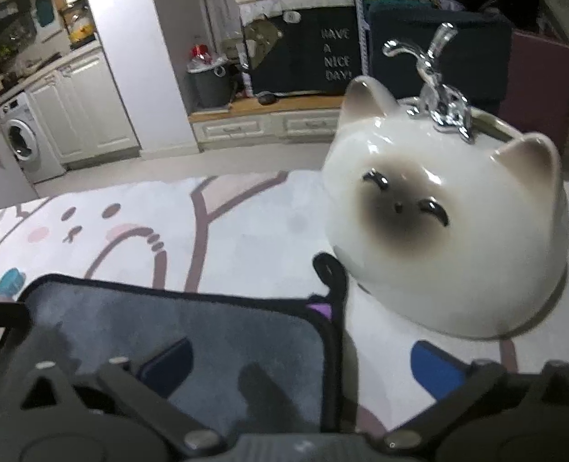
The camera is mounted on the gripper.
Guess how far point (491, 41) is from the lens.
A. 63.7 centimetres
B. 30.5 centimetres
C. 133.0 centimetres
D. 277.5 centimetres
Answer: A
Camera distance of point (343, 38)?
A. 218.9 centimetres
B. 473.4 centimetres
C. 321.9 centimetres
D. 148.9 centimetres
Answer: D
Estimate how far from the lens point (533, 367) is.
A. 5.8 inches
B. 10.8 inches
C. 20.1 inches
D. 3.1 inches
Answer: A
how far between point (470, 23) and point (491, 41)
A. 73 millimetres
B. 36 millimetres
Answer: A
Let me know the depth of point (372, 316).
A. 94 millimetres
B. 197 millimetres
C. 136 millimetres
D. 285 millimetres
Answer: B
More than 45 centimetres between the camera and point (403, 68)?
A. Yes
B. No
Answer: A
